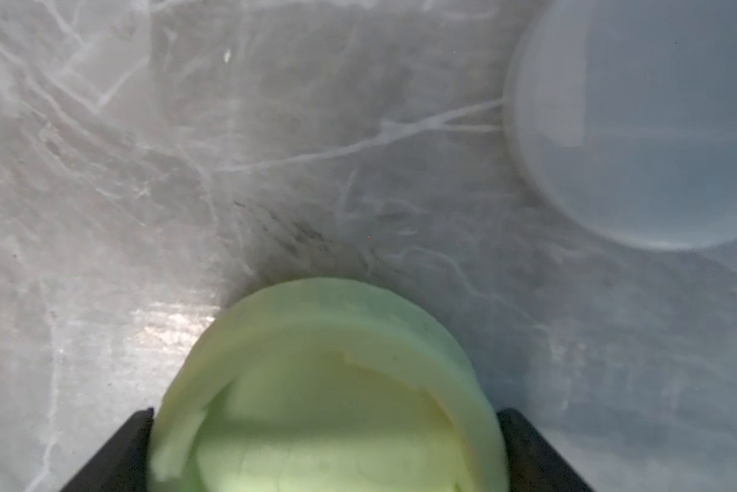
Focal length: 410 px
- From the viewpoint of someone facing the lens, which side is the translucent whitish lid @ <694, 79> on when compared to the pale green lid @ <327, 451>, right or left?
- left
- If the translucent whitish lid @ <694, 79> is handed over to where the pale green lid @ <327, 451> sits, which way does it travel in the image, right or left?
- left
